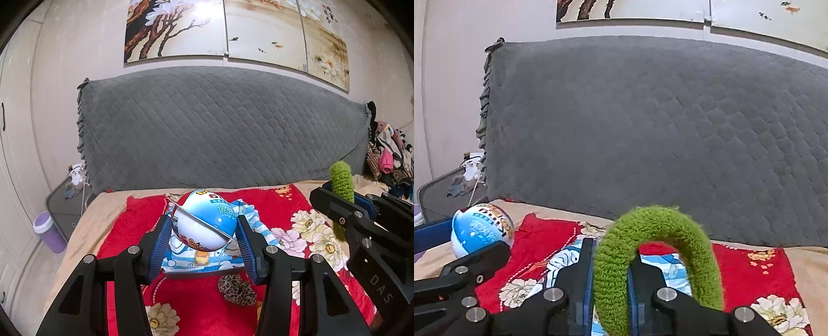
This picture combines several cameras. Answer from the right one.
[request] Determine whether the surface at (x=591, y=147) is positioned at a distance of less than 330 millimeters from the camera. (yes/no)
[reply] No
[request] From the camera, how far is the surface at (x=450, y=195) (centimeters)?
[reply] The surface at (x=450, y=195) sits about 95.3 centimeters away.
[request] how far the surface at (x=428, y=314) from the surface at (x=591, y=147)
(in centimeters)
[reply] About 74.8 centimeters apart.
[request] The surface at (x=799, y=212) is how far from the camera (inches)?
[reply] Looks like 26.6 inches.
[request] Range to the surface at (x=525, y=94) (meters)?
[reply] Roughly 0.826 meters from the viewpoint.
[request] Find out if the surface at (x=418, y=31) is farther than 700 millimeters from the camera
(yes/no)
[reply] Yes
